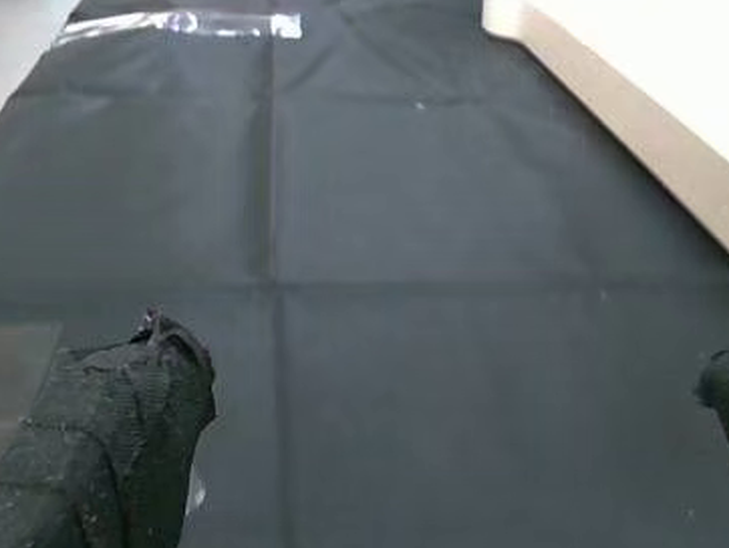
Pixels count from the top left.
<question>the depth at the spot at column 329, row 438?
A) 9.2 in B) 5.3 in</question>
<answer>A</answer>
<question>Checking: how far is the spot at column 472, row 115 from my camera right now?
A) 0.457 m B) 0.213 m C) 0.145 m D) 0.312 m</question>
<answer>A</answer>
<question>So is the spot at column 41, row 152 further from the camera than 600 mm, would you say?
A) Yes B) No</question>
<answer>B</answer>
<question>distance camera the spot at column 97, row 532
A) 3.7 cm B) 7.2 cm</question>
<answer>B</answer>
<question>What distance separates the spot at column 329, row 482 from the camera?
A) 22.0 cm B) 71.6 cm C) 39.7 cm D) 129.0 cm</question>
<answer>A</answer>
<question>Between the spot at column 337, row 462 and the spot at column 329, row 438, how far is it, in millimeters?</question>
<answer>10 mm</answer>
